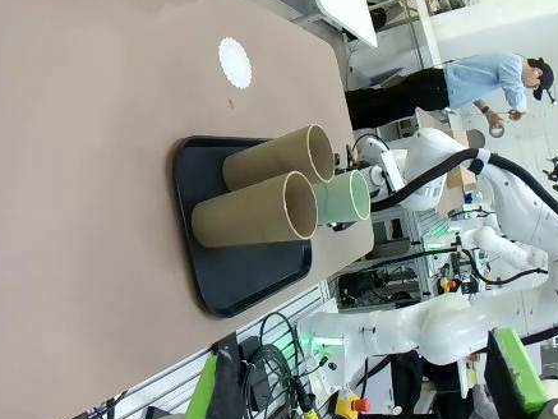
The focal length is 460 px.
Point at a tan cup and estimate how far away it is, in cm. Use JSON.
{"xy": [272, 210], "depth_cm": 54.9}
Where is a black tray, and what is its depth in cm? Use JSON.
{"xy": [235, 279], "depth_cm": 68.0}
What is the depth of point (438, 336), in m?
0.985
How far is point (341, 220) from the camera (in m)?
0.781
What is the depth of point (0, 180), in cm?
36.2
